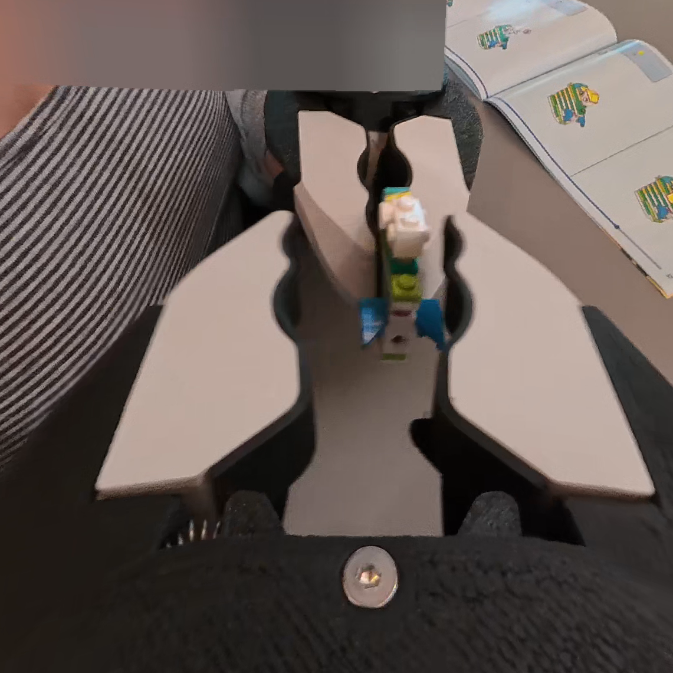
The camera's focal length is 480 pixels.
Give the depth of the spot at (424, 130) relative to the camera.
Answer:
about 179 millimeters
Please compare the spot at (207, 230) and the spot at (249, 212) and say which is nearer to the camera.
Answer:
the spot at (207, 230)
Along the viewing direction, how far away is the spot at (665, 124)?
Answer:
about 288 millimeters
